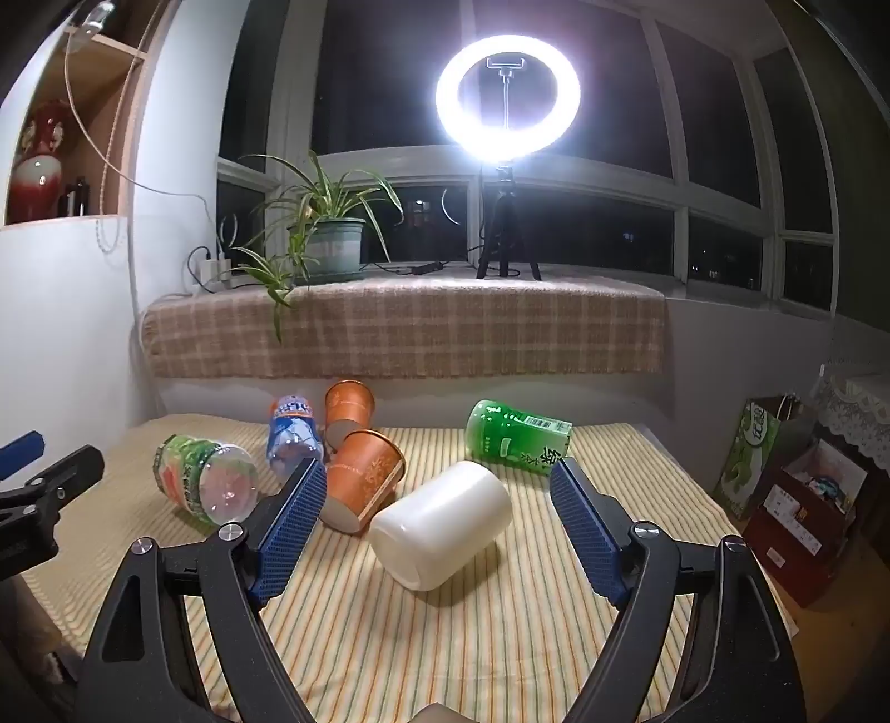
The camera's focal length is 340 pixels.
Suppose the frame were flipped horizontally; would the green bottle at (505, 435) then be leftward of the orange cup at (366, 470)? yes
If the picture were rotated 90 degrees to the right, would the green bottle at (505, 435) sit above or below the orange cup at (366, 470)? below
